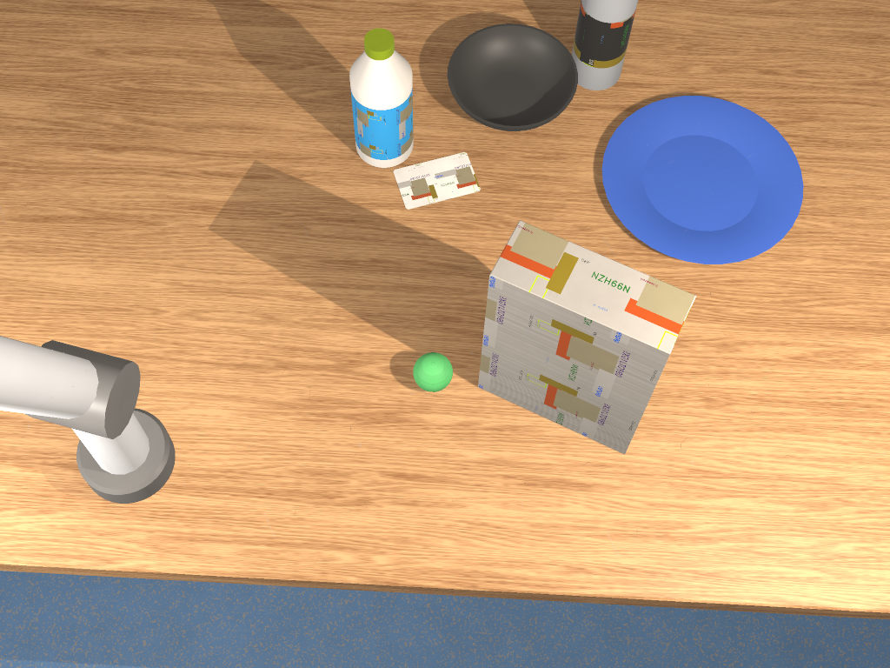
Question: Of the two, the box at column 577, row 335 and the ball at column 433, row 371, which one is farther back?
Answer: The ball.

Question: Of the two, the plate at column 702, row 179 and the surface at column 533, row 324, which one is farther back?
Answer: The plate at column 702, row 179.

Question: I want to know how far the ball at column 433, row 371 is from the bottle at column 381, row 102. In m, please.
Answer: About 0.28 m.

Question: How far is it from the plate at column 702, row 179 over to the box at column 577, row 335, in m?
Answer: About 0.39 m.

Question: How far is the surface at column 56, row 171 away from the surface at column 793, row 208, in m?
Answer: About 0.81 m.

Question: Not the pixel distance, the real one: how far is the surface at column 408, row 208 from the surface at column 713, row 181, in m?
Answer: About 0.34 m.

